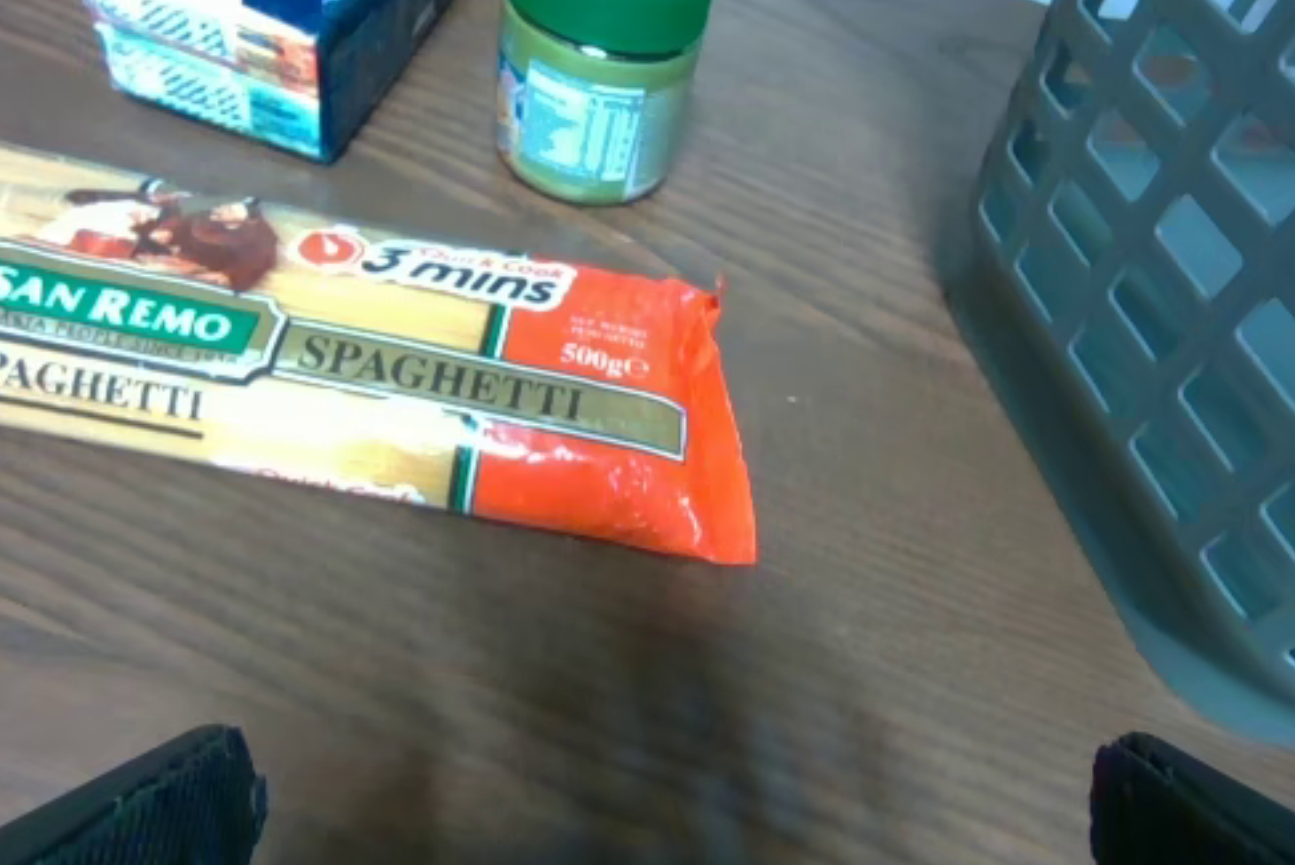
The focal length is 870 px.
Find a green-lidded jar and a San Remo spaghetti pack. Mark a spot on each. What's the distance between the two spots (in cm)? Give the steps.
Green-lidded jar: at (599, 46), depth ~ 26.2 cm
San Remo spaghetti pack: at (67, 299), depth ~ 20.4 cm
Offset across the image ~ 15.1 cm
Depth offset = 26.2 - 20.4 = 5.8 cm
Distance = sqrt(offset across the image**2 + depth offset**2) = sqrt(15.1**2 + 5.8**2) = 16.2 cm
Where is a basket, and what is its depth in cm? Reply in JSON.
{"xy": [1248, 190], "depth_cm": 19.9}
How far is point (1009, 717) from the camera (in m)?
0.234
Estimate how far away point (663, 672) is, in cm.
21.8
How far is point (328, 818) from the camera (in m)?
0.182
